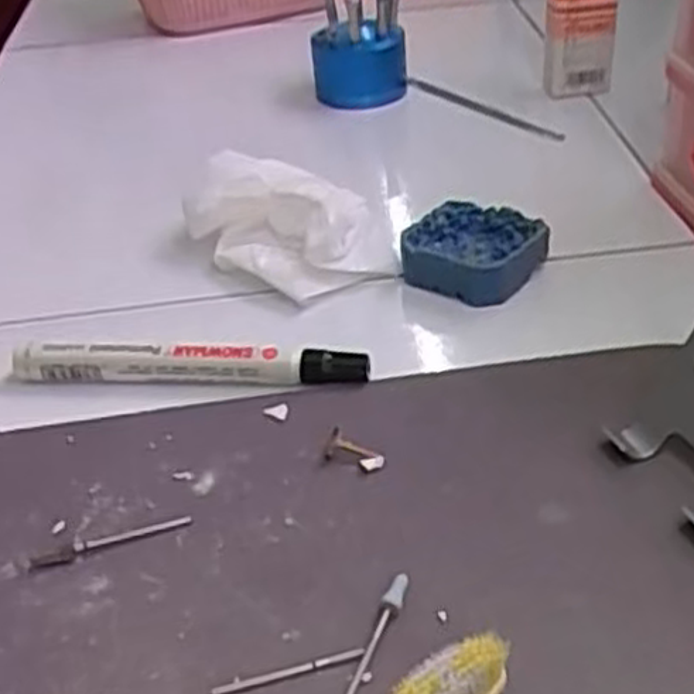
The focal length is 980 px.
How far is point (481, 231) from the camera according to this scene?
459 mm

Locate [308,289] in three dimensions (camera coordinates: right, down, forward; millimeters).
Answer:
(-17, -26, 439)

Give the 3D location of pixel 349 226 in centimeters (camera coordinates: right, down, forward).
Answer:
(0.1, -5.4, 44.4)

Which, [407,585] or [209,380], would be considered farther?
[209,380]

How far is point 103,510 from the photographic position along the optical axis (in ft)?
1.105

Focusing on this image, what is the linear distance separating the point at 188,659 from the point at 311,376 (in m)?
0.134

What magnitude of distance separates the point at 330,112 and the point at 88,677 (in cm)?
42.4

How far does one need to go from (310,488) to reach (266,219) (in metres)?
0.166

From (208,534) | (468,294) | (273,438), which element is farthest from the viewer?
(468,294)

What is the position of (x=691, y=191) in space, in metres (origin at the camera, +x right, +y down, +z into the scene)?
(0.165, -0.074, 0.468)

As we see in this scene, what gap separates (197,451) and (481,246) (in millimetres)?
171

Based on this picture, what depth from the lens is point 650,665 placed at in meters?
0.269

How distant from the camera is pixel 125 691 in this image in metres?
0.274

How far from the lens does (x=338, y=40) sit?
1.933 feet

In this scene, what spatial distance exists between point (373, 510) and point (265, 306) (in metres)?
0.141

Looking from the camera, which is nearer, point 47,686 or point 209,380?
point 47,686

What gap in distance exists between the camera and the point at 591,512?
0.316 meters

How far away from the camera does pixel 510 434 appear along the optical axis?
13.84 inches

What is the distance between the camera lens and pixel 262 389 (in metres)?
0.387

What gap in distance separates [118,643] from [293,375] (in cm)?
13.2

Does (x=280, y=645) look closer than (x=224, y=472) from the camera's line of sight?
Yes

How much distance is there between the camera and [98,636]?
0.292m

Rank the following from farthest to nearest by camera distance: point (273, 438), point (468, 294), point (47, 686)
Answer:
point (468, 294)
point (273, 438)
point (47, 686)
